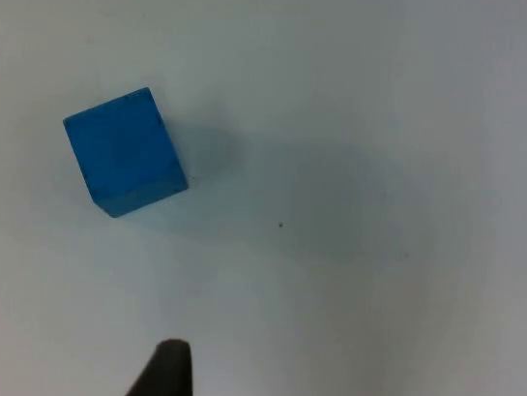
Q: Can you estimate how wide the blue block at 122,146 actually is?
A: About 4.9 cm, judging by the image.
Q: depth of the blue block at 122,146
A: 30.8 cm, roughly.
